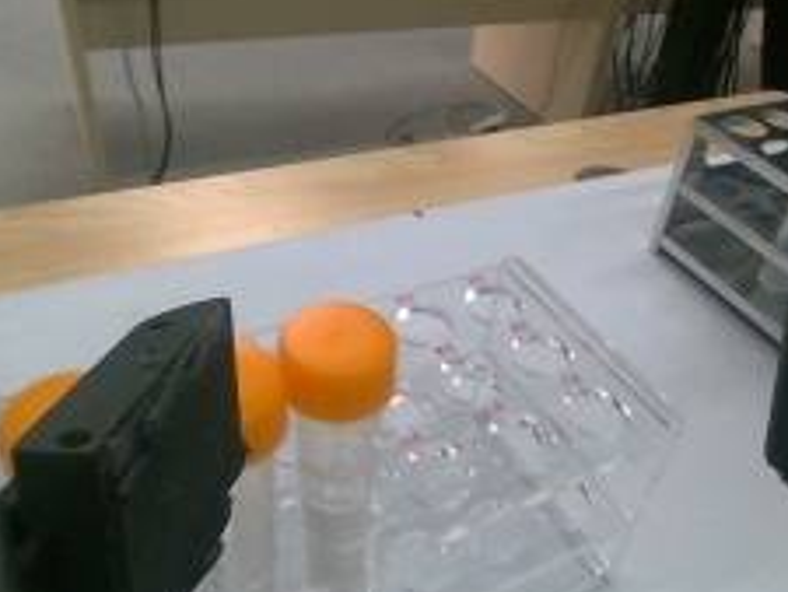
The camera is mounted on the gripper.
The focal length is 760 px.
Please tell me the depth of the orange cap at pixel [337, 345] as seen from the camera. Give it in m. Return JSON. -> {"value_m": 0.13}
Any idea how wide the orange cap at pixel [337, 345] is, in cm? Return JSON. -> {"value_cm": 2}
